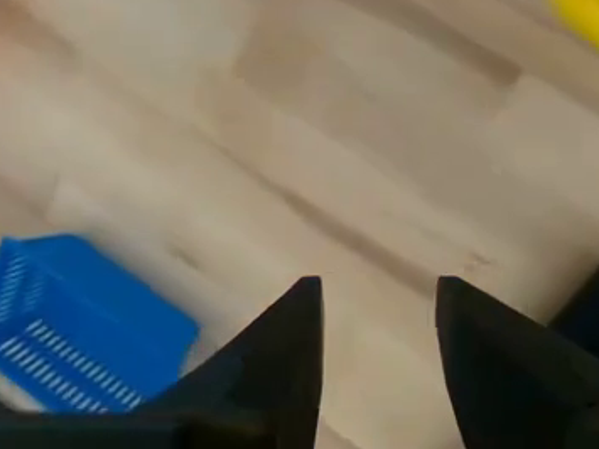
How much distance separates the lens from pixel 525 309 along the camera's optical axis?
33.3 cm

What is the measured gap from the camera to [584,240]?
1.010ft

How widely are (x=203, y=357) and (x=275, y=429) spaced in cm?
38.8

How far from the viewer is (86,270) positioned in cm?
40.5

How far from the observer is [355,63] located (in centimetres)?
32.3

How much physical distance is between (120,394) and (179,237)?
0.482 ft

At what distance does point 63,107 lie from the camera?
1.331ft

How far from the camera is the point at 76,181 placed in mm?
422

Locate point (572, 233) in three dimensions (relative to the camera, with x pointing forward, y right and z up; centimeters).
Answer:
(30.9, 15.9, -0.5)

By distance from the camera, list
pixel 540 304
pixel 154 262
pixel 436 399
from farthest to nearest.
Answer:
pixel 154 262 → pixel 436 399 → pixel 540 304

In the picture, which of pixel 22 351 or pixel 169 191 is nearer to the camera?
pixel 169 191

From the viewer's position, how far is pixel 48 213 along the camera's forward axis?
443 mm

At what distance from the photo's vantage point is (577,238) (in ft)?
1.014

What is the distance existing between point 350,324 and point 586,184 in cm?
17.5

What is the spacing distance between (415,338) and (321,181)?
0.122 m

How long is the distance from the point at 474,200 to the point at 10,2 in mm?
347

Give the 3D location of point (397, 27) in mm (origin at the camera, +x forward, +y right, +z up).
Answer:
(308, 56, 113)

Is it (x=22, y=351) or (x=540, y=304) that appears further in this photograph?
(x=22, y=351)

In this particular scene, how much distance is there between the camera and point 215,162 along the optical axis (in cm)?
37.7

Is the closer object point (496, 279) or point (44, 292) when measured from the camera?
point (496, 279)

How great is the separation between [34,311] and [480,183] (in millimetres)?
363

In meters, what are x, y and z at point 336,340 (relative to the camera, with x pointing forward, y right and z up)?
(0.387, 0.027, -0.081)

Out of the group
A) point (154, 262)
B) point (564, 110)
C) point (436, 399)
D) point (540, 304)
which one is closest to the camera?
point (564, 110)
